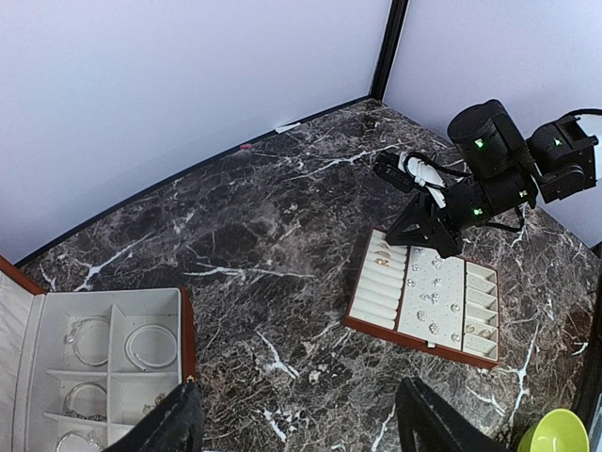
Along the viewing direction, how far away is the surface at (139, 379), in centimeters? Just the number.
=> 28.7
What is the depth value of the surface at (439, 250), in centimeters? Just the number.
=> 36.7
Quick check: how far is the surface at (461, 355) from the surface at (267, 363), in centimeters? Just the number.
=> 23.2
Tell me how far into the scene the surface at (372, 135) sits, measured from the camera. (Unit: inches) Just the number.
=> 26.2
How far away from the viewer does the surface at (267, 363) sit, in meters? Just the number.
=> 0.334
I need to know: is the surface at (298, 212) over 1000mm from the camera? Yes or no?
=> no
